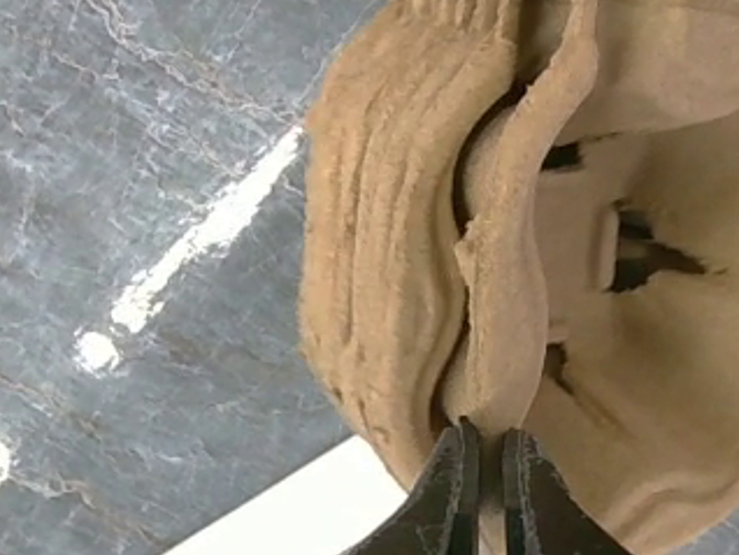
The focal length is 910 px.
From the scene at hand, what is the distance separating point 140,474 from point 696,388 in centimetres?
20.1

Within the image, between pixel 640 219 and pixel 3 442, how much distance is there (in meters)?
0.224

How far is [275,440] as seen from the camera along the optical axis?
0.305 m

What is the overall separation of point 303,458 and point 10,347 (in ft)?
0.315

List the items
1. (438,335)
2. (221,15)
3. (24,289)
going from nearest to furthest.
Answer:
(438,335), (221,15), (24,289)

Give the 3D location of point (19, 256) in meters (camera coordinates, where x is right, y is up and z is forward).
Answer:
(-0.100, 0.006, 0.282)

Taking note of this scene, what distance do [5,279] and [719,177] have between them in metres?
0.209

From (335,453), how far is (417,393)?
14.9 cm

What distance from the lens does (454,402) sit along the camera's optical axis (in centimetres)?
15.7

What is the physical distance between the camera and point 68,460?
31.1cm

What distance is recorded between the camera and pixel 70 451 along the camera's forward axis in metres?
0.310

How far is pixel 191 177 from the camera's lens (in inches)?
10.61

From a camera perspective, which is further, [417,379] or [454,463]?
[417,379]

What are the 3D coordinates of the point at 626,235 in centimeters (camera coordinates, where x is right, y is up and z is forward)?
(5.3, 0.9, 18.3)

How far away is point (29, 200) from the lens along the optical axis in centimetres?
27.4

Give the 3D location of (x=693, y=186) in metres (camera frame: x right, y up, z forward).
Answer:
(0.065, 0.018, 0.175)

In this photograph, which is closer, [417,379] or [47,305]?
[417,379]

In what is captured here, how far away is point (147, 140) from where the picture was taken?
266 mm

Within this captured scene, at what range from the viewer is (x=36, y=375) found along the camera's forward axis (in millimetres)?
298

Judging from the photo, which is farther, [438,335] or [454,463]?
[438,335]

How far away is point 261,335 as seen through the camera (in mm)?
289

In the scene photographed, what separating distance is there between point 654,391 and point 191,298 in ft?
0.506

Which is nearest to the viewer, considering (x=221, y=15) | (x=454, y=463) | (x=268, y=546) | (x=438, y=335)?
(x=454, y=463)
